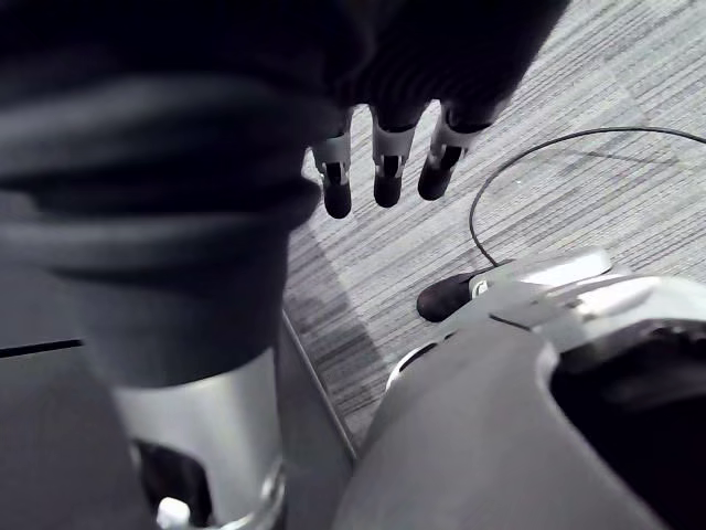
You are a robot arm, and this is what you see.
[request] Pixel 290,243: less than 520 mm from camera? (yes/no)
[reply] no
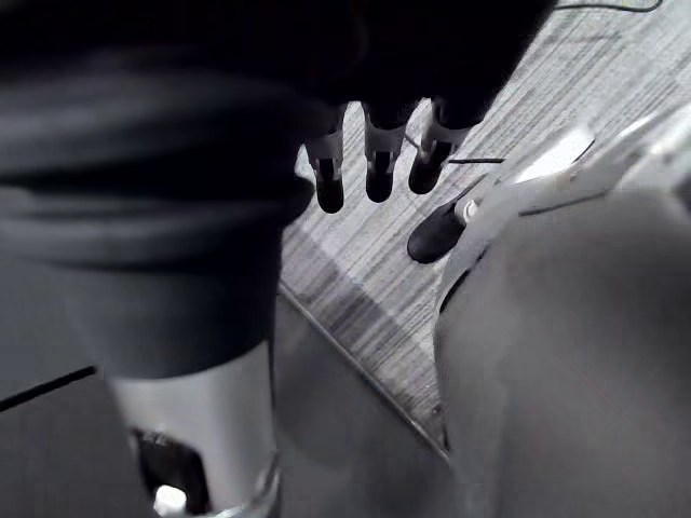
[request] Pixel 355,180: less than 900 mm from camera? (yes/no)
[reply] yes
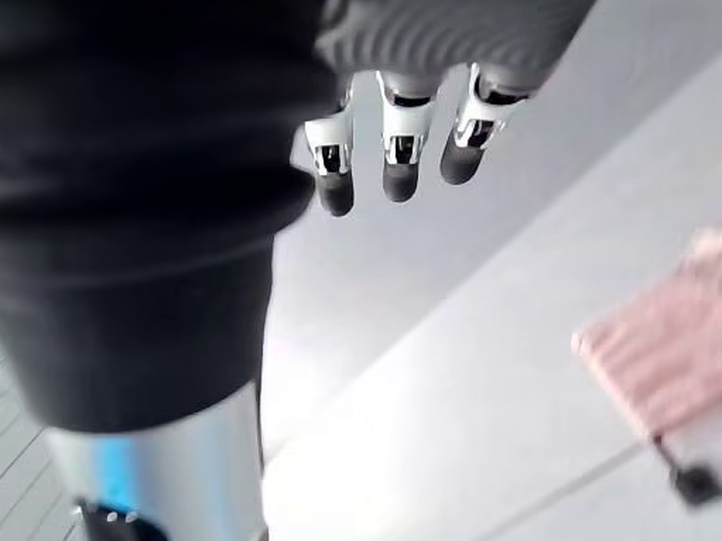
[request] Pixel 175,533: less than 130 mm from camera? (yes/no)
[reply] no
